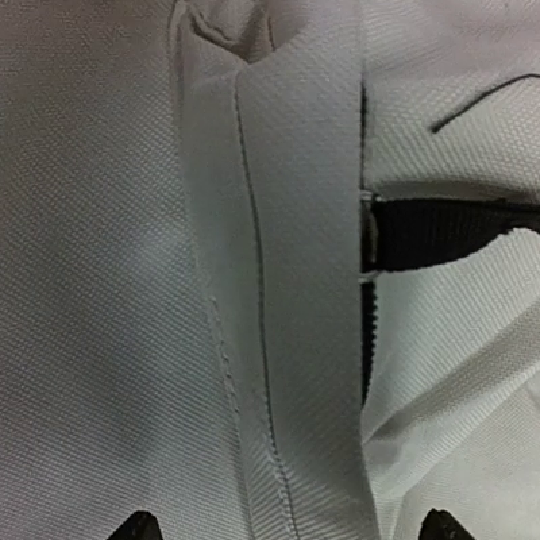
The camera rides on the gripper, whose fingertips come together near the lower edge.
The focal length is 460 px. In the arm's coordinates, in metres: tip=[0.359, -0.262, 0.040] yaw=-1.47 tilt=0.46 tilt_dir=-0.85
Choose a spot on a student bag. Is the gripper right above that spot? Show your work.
Student bag: at (78, 321)
Where the gripper would land: (271, 490)
Gap right in the picture ≈ -0.042 m
Gap up in the picture ≈ 0.045 m
Picture right, in the arm's axes = (cos(yaw), sin(yaw)) = (cos(-1.47), sin(-1.47)) = (0.101, -0.995)
Picture up, in the arm's axes = (-sin(yaw), cos(yaw)) = (0.995, 0.101)
Move = gap right × picture right + gap up × picture up = -0.042 × (0.101, -0.995) + 0.045 × (0.995, 0.101) = (0.041, 0.046) m
Target = tip + move = (0.359, -0.262) + (0.041, 0.046) = (0.400, -0.216) m
Length of the move = √(0.041² + 0.046²) = 0.062 m
Lined up (within 0.02 m)? 0.062 ≥ 0.02, so no
